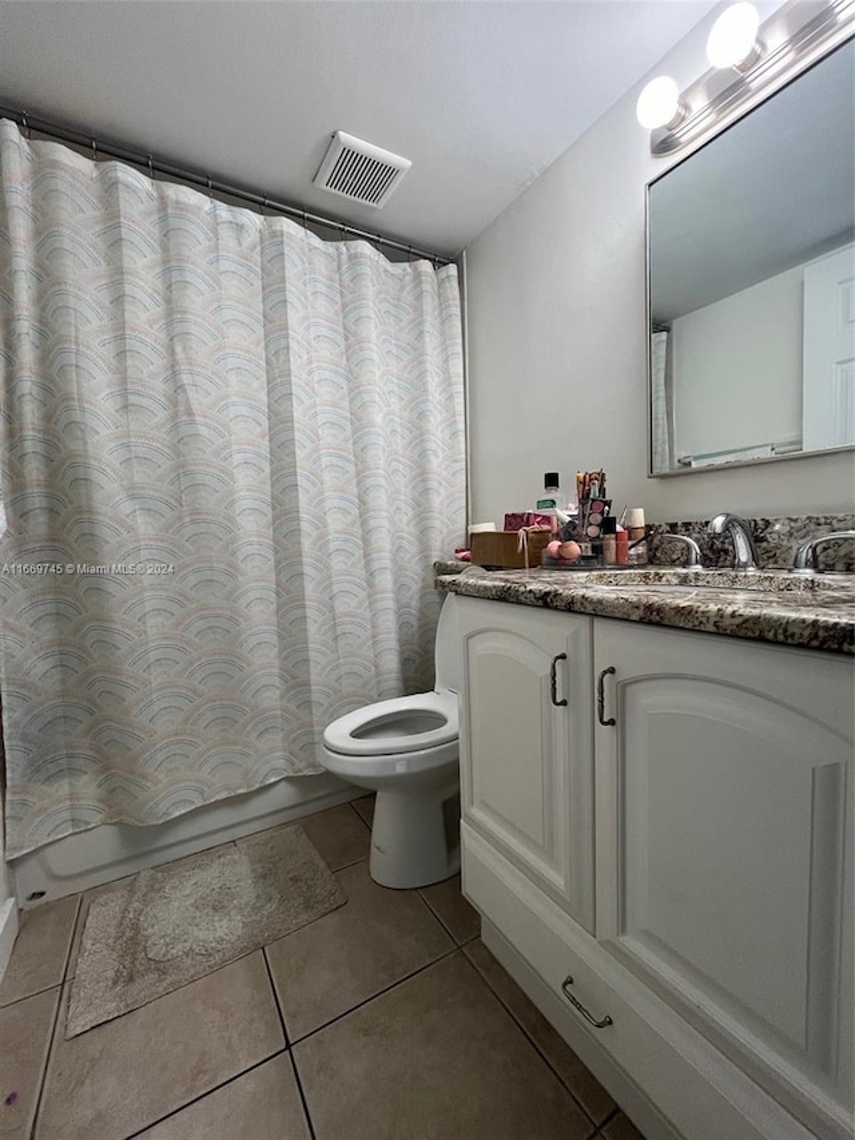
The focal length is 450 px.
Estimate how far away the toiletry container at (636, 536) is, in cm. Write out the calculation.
Endpoints: (636, 507), (638, 565)
Physical span ≈ 15.3 cm
Span in the image = √((638 − 636)² + (565 − 507)²) = 58 px
Depth = focal length × physical span / span in the image = 450 × 15.3 / 58 = 118.7 cm
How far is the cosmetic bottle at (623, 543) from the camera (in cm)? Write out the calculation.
Endpoints: (622, 526), (622, 566)
Physical span ≈ 10.3 cm
Span in the image = 566 − 526 = 40 px
Depth = focal length × physical span / span in the image = 450 × 10.3 / 40 = 115.9 cm
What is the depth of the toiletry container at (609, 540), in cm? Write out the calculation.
Endpoints: (609, 515), (608, 566)
Physical span ≈ 13.3 cm
Span in the image = √((609 − 608)² + (566 − 515)²) = 51 px
Depth = focal length × physical span / span in the image = 450 × 13.3 / 51 = 117.4 cm
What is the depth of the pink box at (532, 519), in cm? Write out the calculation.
Endpoints: (503, 522), (554, 519)
Physical span ≈ 14.6 cm
Span in the image = √((554 − 503)² + (522 − 519)²) = 51 px
Depth = focal length × physical span / span in the image = 450 × 14.6 / 51 = 128.8 cm
